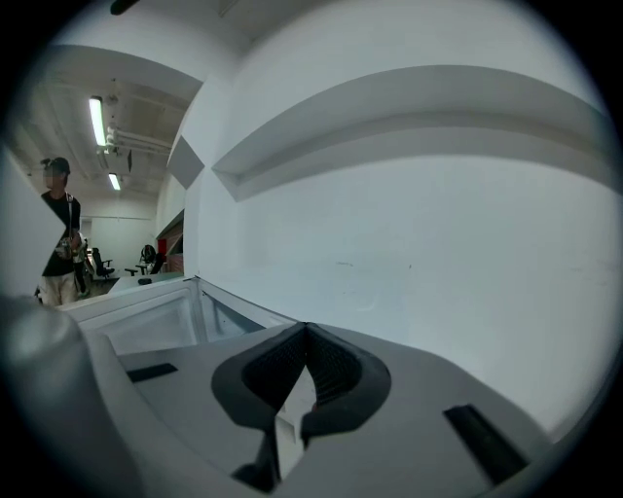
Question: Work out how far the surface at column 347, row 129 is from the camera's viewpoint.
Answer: Around 39.3 cm.

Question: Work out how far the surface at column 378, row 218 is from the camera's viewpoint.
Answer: Around 36.4 cm.

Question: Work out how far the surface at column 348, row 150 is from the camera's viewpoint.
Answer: Around 39.8 cm.

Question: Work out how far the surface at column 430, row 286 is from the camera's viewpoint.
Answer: Around 29.3 cm.

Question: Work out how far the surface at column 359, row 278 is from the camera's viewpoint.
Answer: Around 39.0 cm.

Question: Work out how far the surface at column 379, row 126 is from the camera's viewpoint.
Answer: Around 34.1 cm.

